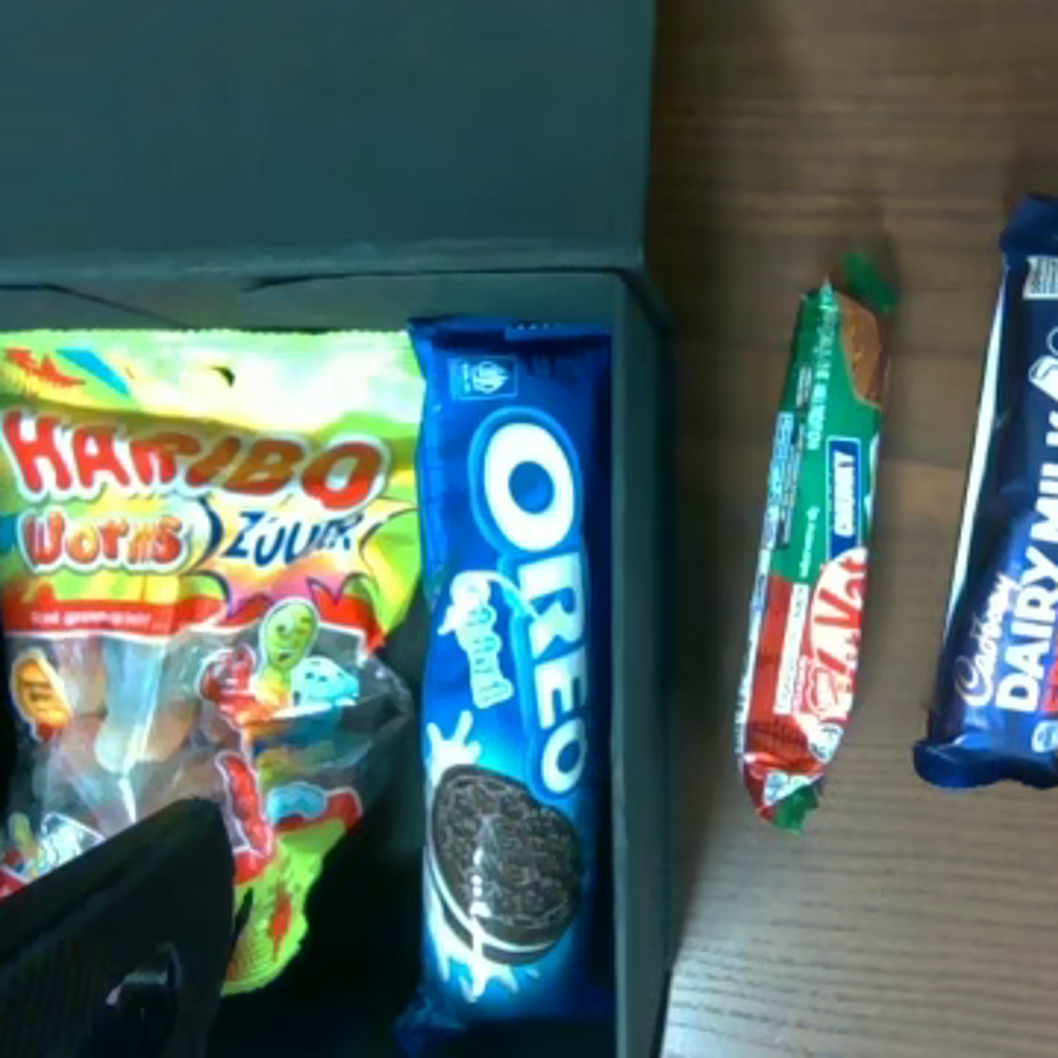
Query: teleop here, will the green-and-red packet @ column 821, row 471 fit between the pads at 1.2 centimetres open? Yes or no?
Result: no
